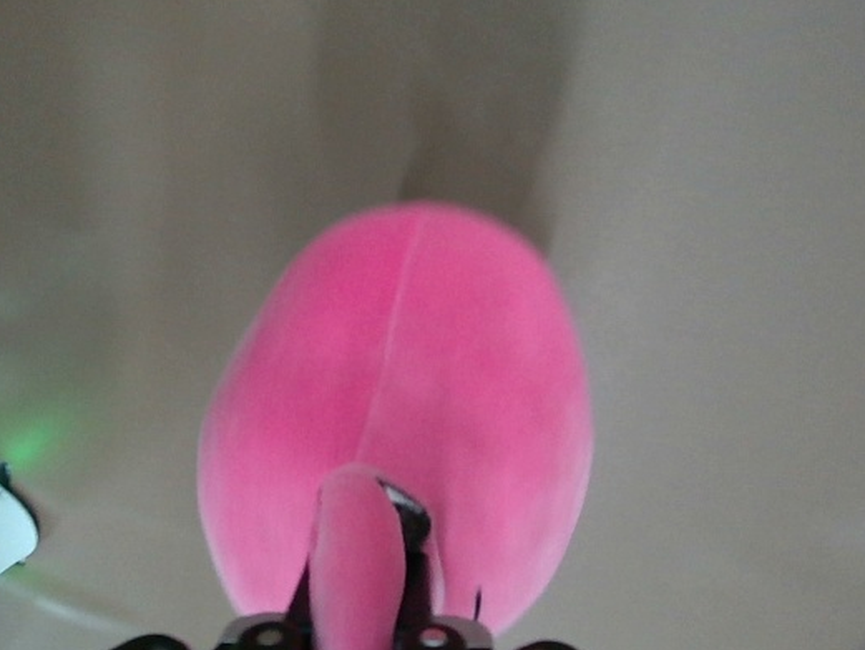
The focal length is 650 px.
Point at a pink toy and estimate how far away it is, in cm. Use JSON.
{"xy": [409, 358], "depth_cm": 16.6}
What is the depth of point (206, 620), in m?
0.831
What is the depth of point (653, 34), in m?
0.402
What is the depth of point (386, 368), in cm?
16.4
